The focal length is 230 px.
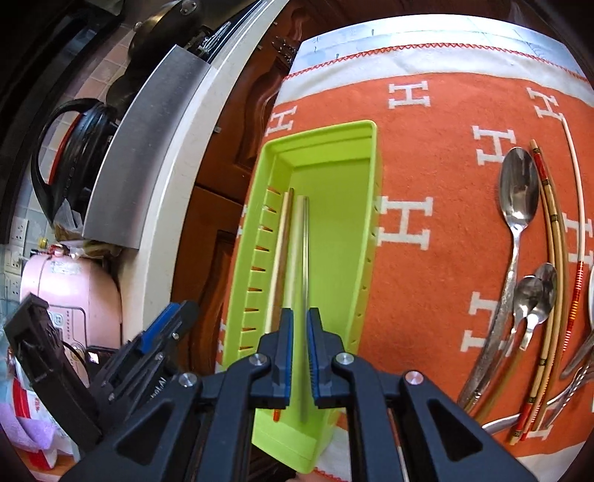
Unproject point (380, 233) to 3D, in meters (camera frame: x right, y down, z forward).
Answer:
(0.069, -0.019, 0.182)

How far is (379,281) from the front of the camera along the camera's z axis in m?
0.175

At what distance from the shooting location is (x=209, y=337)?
1.099ft

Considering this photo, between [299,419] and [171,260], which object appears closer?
[299,419]

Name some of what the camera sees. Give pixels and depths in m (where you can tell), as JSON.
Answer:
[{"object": "black pot", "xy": [74, 145]}, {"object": "metal chopstick", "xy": [304, 260], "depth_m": 0.215}, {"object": "pink appliance", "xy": [71, 293]}, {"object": "lime green utensil tray", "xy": [368, 208], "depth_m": 0.141}]

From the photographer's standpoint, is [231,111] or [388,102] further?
[231,111]

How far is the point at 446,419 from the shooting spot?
4.6cm

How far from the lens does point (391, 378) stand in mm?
71

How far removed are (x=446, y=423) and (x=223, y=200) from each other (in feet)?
1.169

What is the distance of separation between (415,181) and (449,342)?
134mm

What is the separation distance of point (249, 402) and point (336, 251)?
15.5 cm

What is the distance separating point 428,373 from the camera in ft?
0.450

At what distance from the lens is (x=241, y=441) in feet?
0.145

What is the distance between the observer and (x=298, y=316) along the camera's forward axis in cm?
21.2

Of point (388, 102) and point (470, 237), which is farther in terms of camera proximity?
point (388, 102)

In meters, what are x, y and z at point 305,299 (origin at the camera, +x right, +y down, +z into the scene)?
(0.007, 0.041, 0.207)

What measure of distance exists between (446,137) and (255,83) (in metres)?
0.356

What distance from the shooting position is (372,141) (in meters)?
0.145
